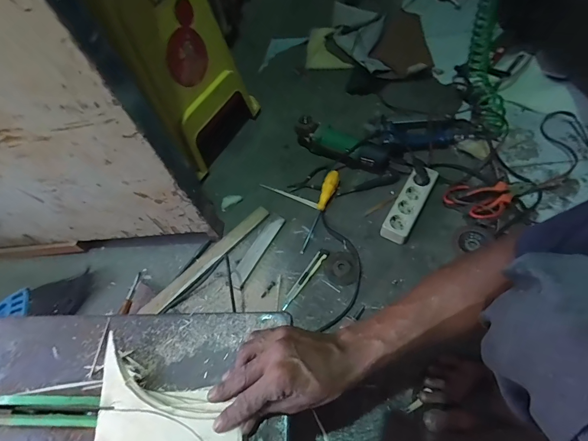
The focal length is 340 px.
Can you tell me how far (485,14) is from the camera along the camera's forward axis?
1181 mm

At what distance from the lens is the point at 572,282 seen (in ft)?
0.736

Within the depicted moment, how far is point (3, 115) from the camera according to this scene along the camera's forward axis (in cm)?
46.8

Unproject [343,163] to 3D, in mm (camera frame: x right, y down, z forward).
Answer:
(130, -150, 879)

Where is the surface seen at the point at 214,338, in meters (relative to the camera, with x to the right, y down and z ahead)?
(-0.100, 0.148, 0.423)

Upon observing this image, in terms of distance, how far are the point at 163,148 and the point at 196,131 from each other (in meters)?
0.264

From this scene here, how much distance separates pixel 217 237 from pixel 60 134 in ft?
1.203

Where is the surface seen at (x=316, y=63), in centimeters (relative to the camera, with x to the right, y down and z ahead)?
(7.2, -51.5, 110.7)

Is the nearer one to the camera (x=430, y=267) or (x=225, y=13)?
(x=430, y=267)

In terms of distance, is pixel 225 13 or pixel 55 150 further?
pixel 225 13

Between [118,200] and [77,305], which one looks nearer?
[118,200]

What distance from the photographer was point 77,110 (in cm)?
45.6

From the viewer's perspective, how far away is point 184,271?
735mm

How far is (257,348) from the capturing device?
37.0 centimetres

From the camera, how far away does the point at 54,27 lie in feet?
1.193

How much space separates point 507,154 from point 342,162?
40.3 cm

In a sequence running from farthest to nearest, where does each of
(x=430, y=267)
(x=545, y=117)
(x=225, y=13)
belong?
(x=225, y=13)
(x=545, y=117)
(x=430, y=267)

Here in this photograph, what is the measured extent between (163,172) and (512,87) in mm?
999

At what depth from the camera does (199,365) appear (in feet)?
1.339

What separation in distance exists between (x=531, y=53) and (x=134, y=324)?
1.323 metres

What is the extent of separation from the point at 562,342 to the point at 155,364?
407mm

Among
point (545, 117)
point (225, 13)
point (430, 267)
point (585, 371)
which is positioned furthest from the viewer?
point (225, 13)

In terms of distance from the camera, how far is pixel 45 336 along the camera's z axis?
0.453 metres
